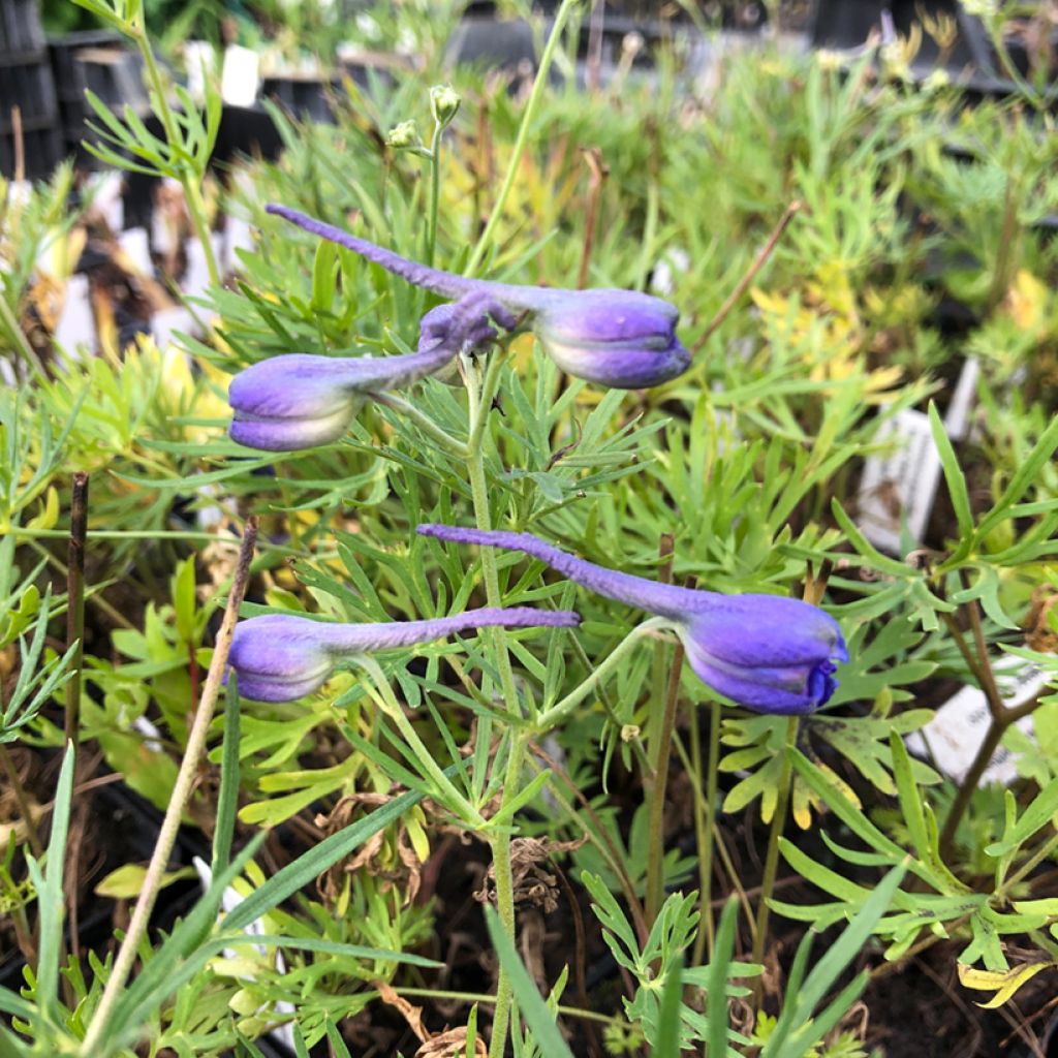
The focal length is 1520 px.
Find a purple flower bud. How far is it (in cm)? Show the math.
Position in the image: (710, 626)
Opposite edges: (425, 525), (834, 680)
Size in pixels = √((834 - 425)² + (680 - 525)²) = 437 px
Real size ≈ 3.3 cm
Distance from the camera = focal length × real size / size in pixels = 1520 × 3.3 / 437 = 11.5 cm
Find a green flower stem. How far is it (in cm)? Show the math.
Position in the image: (483, 511)
Opposite edges: (467, 359), (511, 714)
Size in pixels = √((511 - 467)² + (714 - 359)²) = 358 px
Real size ≈ 3.0 cm
Distance from the camera = focal length × real size / size in pixels = 1520 × 3.0 / 358 = 12.7 cm
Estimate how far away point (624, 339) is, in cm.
11.7
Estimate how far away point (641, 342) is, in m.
0.117
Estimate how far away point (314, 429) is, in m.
0.120
